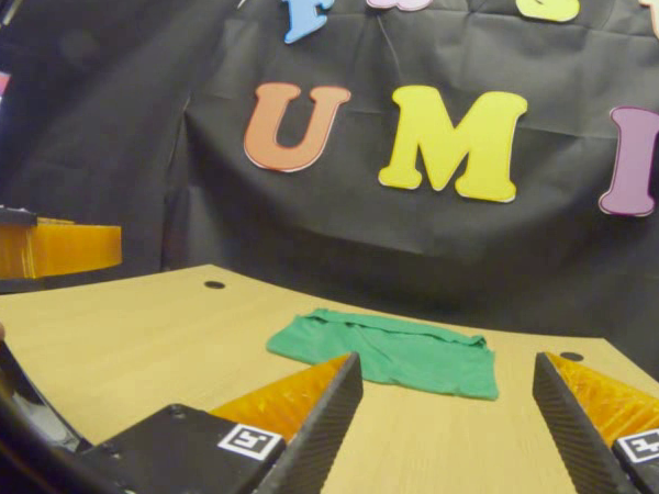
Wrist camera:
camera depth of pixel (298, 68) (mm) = 979
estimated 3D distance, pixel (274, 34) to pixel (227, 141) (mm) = 455
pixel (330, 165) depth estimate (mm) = 929
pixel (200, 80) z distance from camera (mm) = 1070
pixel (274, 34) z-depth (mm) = 1010
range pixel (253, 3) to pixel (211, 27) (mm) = 206
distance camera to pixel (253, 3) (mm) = 1044
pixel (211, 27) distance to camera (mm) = 1013
